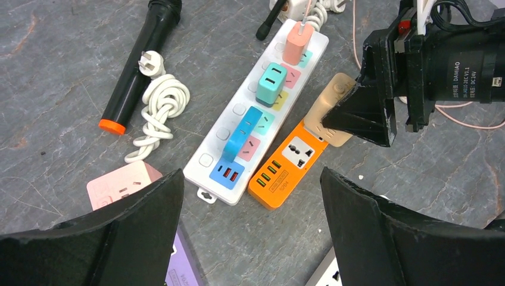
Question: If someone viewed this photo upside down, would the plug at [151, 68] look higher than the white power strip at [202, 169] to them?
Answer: no

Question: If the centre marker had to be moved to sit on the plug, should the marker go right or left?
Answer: left

